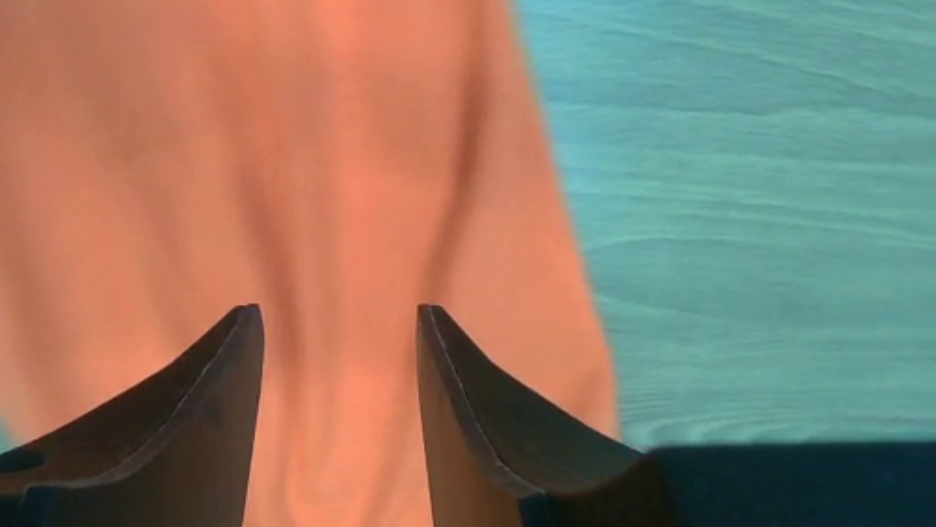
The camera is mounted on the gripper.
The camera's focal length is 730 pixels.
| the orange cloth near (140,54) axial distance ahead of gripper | 8 centimeters |
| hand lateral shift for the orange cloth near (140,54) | 5 centimeters left |
